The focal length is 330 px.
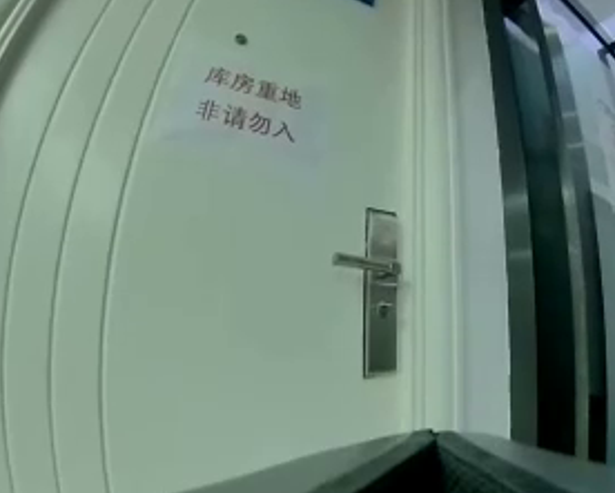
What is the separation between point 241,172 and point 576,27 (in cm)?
152.0

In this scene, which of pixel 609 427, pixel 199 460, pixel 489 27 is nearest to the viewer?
pixel 199 460

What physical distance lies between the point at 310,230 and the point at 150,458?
1.491 feet

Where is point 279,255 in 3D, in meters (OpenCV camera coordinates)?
(-0.049, 0.015, 0.609)

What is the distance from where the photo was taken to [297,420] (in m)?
0.549

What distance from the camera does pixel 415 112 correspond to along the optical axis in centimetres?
76.7

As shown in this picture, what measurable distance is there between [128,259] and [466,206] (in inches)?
27.51

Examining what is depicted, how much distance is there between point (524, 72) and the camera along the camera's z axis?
0.850m

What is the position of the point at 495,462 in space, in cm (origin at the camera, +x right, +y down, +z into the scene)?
(4.5, 5.8, 6.9)

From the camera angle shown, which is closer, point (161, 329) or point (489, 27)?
point (161, 329)

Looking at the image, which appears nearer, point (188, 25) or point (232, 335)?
point (232, 335)

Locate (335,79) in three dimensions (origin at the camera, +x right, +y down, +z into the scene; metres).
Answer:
(0.045, -0.378, 0.734)

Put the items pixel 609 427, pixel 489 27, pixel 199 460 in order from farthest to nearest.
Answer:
pixel 489 27
pixel 609 427
pixel 199 460

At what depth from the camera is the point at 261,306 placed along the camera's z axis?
22.84 inches

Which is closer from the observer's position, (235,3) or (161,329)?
(161,329)

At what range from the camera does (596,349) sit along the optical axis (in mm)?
560

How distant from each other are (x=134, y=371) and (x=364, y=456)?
50.6cm

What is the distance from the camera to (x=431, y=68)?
80.2 cm

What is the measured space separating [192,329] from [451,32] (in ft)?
3.349

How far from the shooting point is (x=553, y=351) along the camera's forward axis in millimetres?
608

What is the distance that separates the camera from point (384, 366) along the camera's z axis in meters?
0.613

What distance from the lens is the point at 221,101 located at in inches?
24.97

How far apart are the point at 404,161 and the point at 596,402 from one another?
74.2 centimetres
